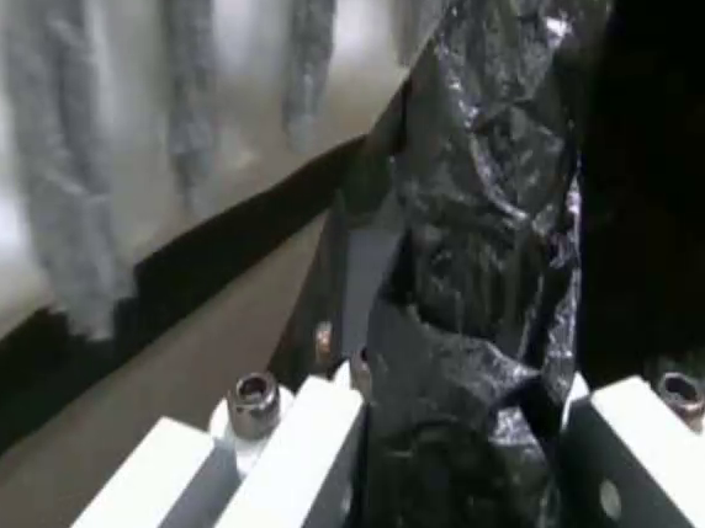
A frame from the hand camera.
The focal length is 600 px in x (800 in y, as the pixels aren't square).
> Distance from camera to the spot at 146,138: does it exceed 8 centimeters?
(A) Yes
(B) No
(A)
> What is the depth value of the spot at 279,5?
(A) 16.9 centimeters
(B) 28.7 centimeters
(A)
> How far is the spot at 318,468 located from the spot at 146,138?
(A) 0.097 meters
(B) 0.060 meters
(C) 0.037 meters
(A)
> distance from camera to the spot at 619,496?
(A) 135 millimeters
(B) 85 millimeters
(B)
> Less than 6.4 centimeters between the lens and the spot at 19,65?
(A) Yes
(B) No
(B)
